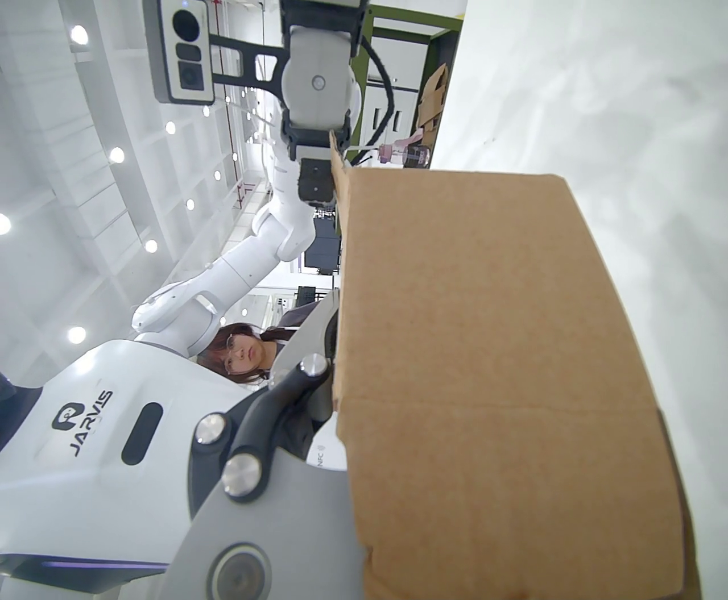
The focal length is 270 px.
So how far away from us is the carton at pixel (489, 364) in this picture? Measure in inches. The depth is 2.4 in.
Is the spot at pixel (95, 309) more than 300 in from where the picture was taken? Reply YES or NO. NO
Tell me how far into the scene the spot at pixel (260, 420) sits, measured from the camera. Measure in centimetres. I'd say 6.7 cm.
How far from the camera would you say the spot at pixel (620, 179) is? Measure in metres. Approximately 0.202 m.
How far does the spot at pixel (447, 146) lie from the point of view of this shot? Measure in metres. I'd estimate 0.535 m.
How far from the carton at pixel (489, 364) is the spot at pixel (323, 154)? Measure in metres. Looks like 0.170 m.
